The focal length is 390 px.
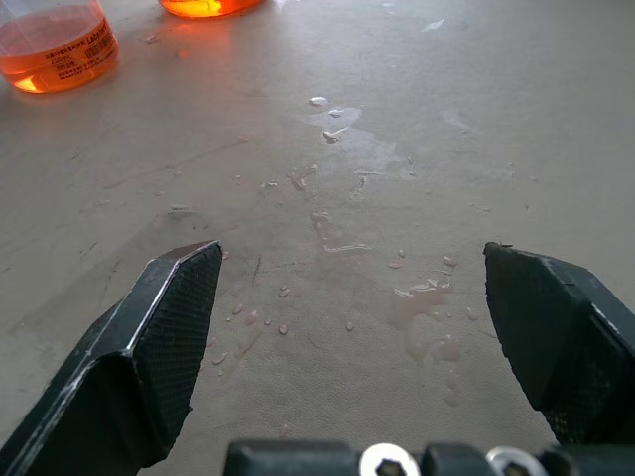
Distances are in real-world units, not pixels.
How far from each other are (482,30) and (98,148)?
228 mm

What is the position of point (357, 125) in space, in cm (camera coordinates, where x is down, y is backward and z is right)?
(-5.5, -18.9, 2.2)

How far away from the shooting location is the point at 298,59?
22.7cm

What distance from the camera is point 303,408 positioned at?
4.43 inches

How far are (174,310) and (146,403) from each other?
16mm

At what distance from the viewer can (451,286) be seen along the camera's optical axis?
0.436 feet

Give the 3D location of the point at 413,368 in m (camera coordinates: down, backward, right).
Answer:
(0.039, -0.117, 0.030)

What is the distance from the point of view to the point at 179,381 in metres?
0.072

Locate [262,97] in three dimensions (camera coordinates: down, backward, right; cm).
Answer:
(-7.4, -20.6, -2.6)

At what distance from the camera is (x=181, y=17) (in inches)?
10.88

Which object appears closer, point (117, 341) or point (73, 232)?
point (117, 341)

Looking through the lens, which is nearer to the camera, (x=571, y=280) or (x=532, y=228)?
(x=571, y=280)

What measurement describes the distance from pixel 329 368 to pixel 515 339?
0.055 m

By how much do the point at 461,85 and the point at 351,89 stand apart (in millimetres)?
57

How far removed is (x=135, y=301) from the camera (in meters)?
0.068

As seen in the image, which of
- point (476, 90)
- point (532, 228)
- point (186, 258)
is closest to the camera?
point (186, 258)

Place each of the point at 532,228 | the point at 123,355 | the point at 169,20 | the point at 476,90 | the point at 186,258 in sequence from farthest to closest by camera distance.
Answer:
the point at 169,20
the point at 476,90
the point at 532,228
the point at 186,258
the point at 123,355

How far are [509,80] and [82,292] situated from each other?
21.9 centimetres

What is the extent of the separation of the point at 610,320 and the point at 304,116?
0.160 m

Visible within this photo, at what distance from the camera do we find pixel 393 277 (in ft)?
0.452

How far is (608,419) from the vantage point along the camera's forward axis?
0.061 m

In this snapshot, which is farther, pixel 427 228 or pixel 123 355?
pixel 427 228

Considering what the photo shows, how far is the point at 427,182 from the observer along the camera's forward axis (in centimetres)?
16.2
